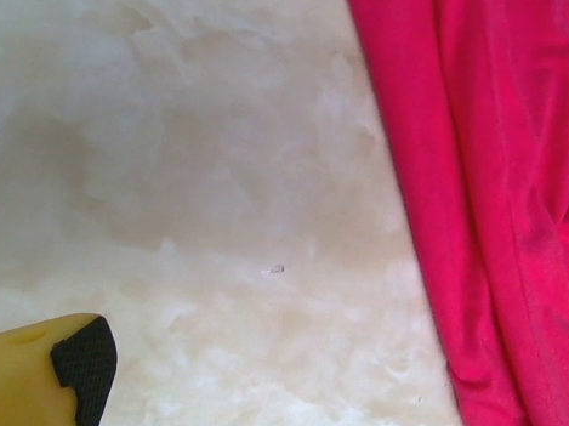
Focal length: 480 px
Along the direction of approach, how far does the pink-red t-shirt at 488,115 lie ahead of the tips in meters? Digits only.
0.158
Does the pink-red t-shirt at 488,115 sit on the left-hand side of the gripper in this picture?
nope
